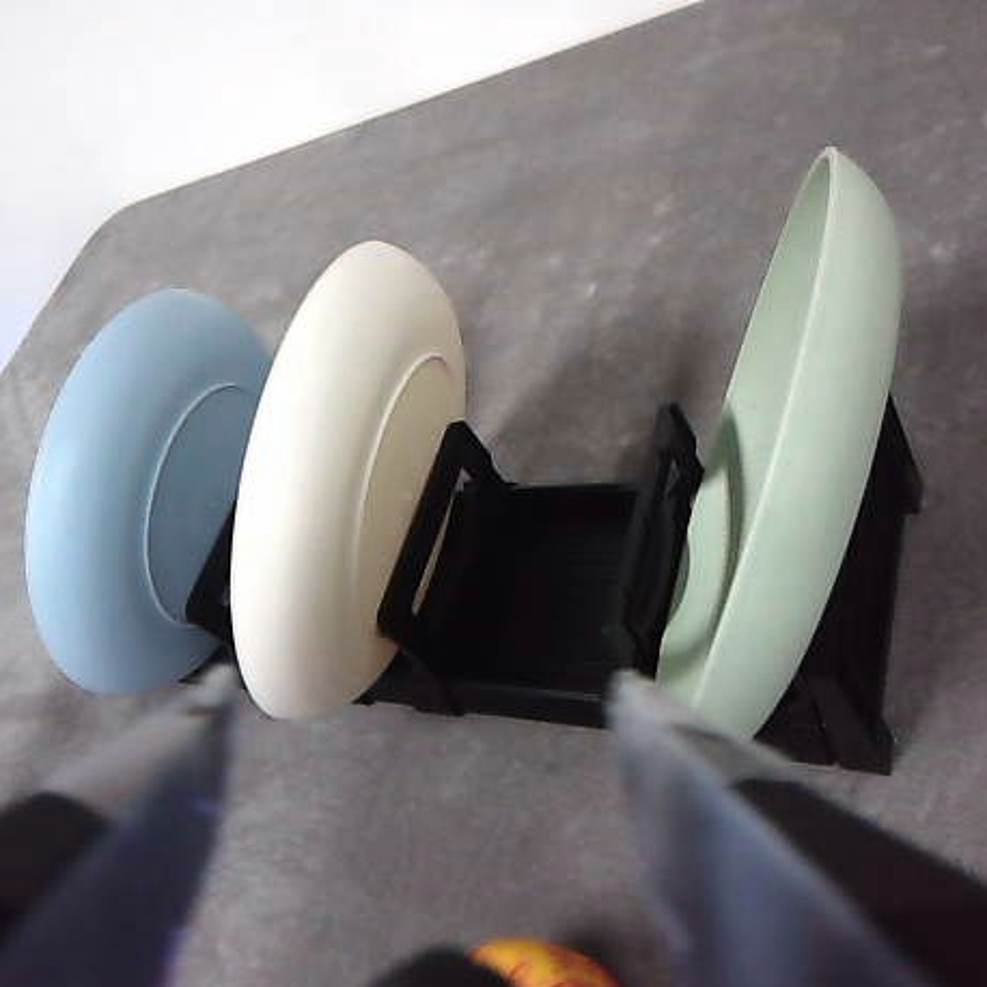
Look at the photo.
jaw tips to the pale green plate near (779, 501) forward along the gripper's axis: 4 in
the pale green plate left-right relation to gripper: right
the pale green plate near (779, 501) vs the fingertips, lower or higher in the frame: higher
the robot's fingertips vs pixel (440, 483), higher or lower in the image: lower
